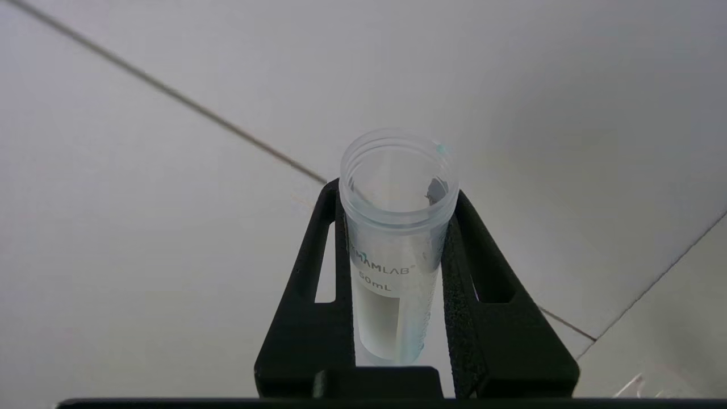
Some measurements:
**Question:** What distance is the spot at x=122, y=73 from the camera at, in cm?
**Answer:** approx. 32.5cm

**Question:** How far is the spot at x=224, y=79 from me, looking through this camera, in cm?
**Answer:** approx. 32.3cm

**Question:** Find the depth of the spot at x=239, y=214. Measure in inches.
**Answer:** approx. 15.1in

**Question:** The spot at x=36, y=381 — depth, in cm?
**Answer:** approx. 45.9cm

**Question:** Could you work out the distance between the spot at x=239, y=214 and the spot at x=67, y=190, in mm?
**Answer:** approx. 172mm

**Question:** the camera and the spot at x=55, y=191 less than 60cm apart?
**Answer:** yes

